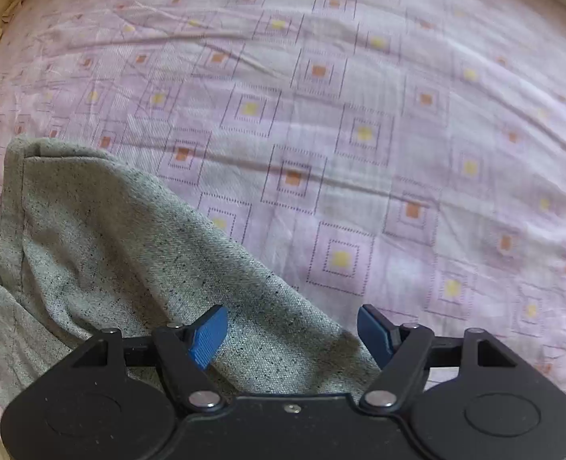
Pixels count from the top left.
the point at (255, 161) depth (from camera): 18.4 cm
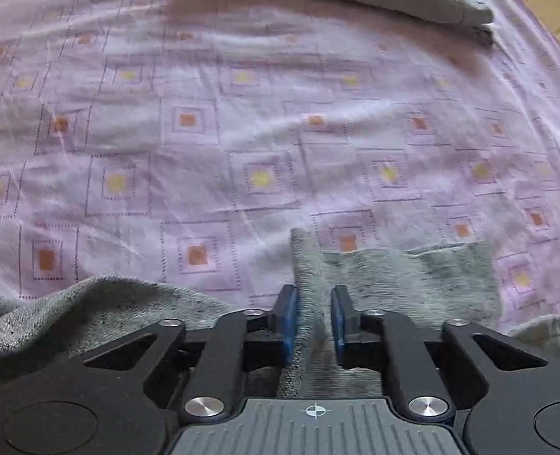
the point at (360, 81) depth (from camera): 26.6 cm
